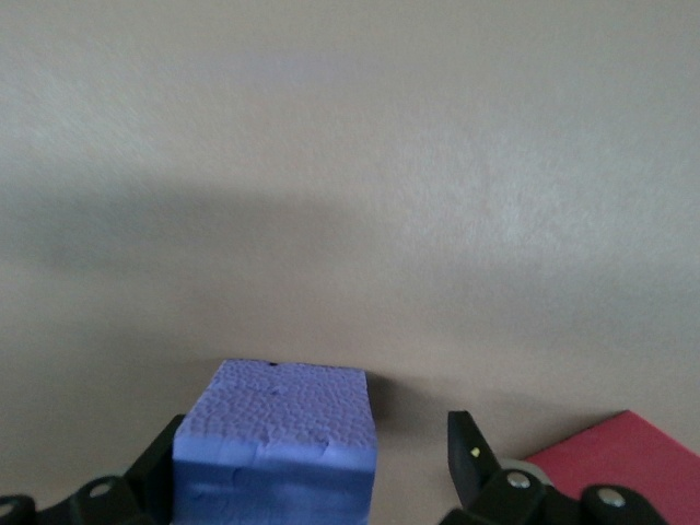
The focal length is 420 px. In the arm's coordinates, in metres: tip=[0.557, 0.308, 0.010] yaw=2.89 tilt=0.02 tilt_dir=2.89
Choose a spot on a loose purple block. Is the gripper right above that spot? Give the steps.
Loose purple block: at (275, 448)
Going straight down, the gripper lands at: (324, 418)
Offset right in the picture: about -0.012 m
Offset up in the picture: about 0.014 m, after correcting for the viewing angle (in raw pixels, the point is below the landing spot)
Picture right, in the arm's axes = (cos(yaw), sin(yaw)) = (cos(2.89), sin(2.89)) = (-0.969, 0.249)
Picture up, in the arm's axes = (-sin(yaw), cos(yaw)) = (-0.249, -0.969)
Move = offset right * picture right + offset up * picture up = -0.012 * (-0.969, 0.249) + 0.014 * (-0.249, -0.969) = (0.008, -0.017) m
Target = tip + move = (0.557, 0.308) + (0.008, -0.017) = (0.565, 0.291) m
Length of the move = sqrt(0.008^2 + (-0.017)^2) = 0.019 m
Lined up (within 0.02 m)? 0.019 < 0.02, so yes
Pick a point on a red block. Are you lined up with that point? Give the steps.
Red block: at (623, 459)
Going straight down, the gripper lands at: (324, 418)
Offset right in the picture: about 0.117 m
Offset up in the picture: about -0.018 m
Picture right, in the arm's axes = (cos(yaw), sin(yaw)) = (cos(2.89), sin(2.89)) = (-0.969, 0.249)
Picture up, in the arm's axes = (-sin(yaw), cos(yaw)) = (-0.249, -0.969)
Move = offset right * picture right + offset up * picture up = 0.117 * (-0.969, 0.249) + (-0.018) * (-0.249, -0.969) = (-0.109, 0.047) m
Target = tip + move = (0.557, 0.308) + (-0.109, 0.047) = (0.448, 0.355) m
Length of the move = sqrt((-0.109)^2 + 0.047^2) = 0.119 m
Lined up (within 0.02 m)? 0.119 >= 0.02, so no
